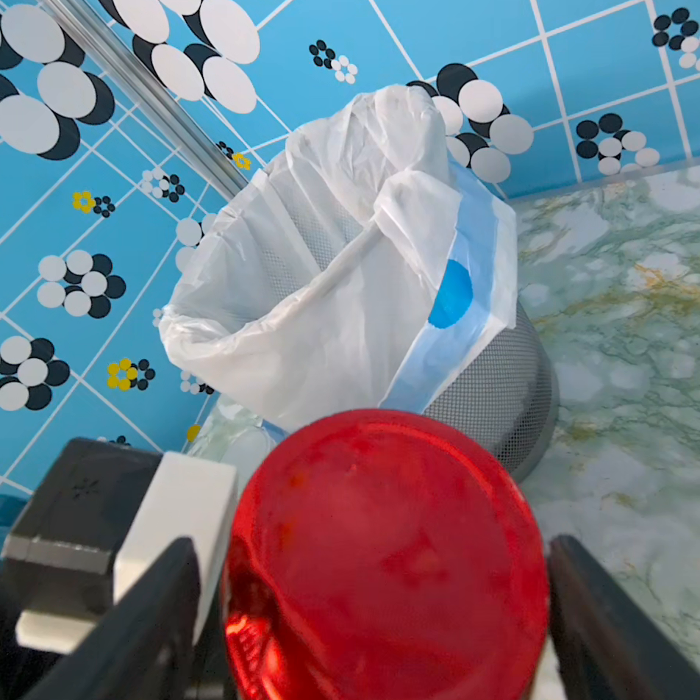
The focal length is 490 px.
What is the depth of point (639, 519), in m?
0.347
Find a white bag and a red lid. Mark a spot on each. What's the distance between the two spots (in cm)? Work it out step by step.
White bag: at (349, 282), depth ≈ 26.0 cm
Red lid: at (384, 567), depth ≈ 8.8 cm
Difference in the image plane ≈ 4.9 cm
Depth difference = 26.0 - 8.8 = 17.2 cm
Distance = sqrt(difference in the image plane^2 + depth difference^2) = sqrt(4.9^2 + 17.2^2) = 17.9 cm
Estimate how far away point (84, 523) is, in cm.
11.5
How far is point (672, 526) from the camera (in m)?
0.334
